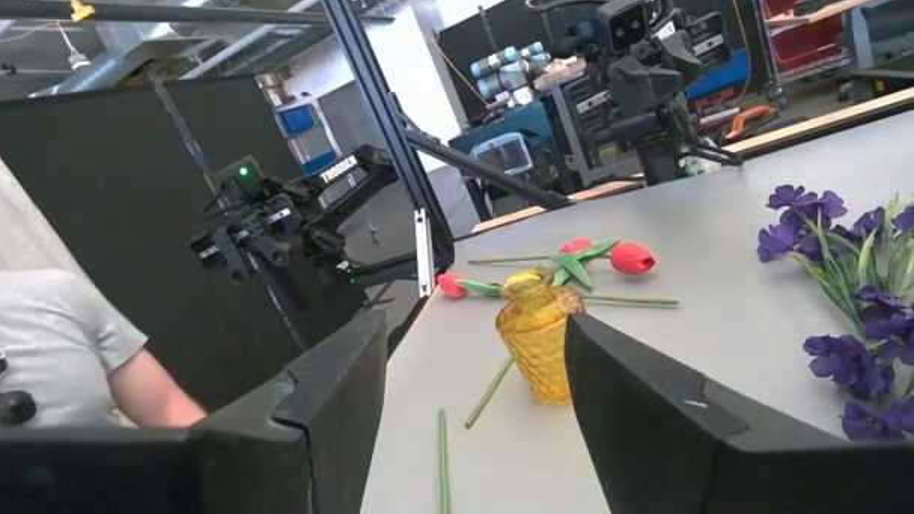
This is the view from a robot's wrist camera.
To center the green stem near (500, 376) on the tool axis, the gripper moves 51mm right and 218mm down.
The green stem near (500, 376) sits 364mm from the gripper's fingertips.
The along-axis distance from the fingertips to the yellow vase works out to 232mm.
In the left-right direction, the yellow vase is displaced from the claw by 62mm right.
